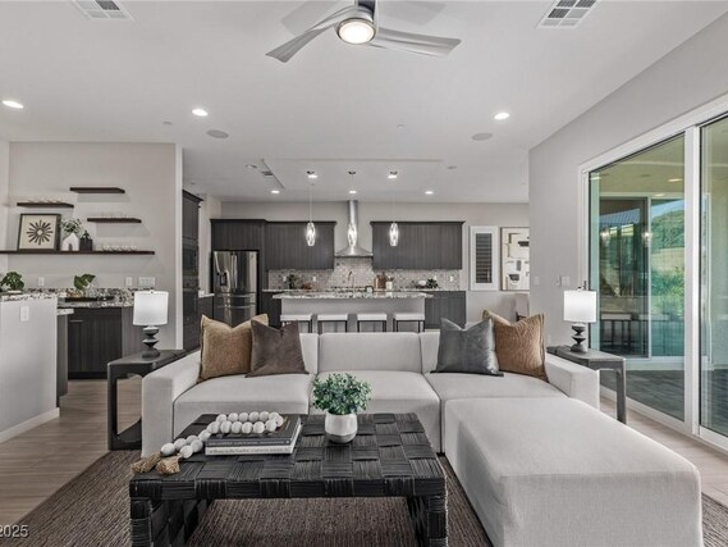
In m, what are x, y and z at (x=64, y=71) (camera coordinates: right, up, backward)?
(-2.47, 1.67, -3.46)

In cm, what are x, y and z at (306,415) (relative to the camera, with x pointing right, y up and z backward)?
(-31, -77, -227)

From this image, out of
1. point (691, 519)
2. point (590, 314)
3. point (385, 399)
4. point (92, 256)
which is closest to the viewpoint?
point (691, 519)

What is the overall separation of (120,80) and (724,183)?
189 inches

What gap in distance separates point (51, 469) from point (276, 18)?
3232 mm

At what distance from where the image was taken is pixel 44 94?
389 centimetres

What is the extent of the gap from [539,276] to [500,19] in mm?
3502

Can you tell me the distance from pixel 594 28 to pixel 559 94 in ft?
3.45

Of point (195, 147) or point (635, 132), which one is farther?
point (195, 147)

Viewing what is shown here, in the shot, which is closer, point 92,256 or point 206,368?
point 206,368

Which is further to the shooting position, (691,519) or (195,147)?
(195,147)

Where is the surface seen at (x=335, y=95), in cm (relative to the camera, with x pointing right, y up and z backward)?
(-26, 165, -389)

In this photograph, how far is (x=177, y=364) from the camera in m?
2.96

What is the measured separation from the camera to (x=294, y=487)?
5.12 feet

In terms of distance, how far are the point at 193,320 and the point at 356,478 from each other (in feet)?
18.3

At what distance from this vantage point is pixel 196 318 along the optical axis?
666 cm

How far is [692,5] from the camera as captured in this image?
264 cm

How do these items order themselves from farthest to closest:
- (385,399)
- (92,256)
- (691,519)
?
(92,256), (385,399), (691,519)

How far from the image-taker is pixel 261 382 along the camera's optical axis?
2.88 metres

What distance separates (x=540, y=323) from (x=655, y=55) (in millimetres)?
2271

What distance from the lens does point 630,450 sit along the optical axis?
181cm

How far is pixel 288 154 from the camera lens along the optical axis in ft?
18.9

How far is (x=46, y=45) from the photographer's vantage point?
10.1ft
